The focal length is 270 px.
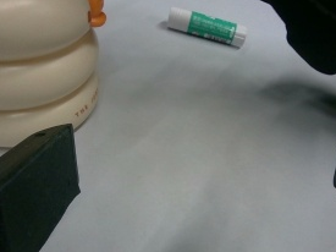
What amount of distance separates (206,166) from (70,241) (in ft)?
0.329

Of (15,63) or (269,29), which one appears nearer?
(15,63)

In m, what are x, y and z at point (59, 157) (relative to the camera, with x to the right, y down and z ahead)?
(-0.032, 0.009, 0.080)

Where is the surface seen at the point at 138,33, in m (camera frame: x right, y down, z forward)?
(-0.033, -0.107, 0.308)

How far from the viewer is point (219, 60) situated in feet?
0.989

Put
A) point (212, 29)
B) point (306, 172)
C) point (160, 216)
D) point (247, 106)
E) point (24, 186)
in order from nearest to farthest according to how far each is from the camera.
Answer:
1. point (24, 186)
2. point (160, 216)
3. point (306, 172)
4. point (247, 106)
5. point (212, 29)

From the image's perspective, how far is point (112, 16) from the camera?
32.5 cm

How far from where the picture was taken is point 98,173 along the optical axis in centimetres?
17.5

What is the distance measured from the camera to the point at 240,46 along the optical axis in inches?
12.86

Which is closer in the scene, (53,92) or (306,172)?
(53,92)

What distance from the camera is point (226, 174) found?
0.633 feet

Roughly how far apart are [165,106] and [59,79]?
101 millimetres

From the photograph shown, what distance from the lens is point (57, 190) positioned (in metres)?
0.079

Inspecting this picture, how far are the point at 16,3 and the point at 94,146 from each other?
0.329 feet

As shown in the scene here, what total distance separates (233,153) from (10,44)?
16.0 cm

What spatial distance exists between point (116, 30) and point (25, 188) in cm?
27.1

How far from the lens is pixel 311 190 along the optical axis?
7.73 inches

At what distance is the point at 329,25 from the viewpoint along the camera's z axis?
0.634 ft

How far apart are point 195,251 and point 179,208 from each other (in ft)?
0.088

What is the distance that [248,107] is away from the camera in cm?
25.2

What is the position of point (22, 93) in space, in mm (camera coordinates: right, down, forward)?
(-76, -17, 141)

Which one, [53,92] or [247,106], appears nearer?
[53,92]

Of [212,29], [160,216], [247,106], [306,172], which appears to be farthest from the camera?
[212,29]
